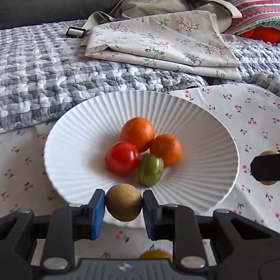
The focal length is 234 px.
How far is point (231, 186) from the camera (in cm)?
20.2
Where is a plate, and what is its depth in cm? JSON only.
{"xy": [206, 124], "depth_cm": 28.9}
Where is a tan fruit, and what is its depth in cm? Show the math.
Pixel: (123, 202)
Edge pixels: (123, 183), (123, 222)
Size in pixels = 222 − 183 = 39 px
Actual size ≈ 2.4 cm
Depth = focal length × actual size / size in pixels = 234 × 2.4 / 39 = 14.4 cm
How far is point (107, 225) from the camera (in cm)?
21.9
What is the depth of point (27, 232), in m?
0.080
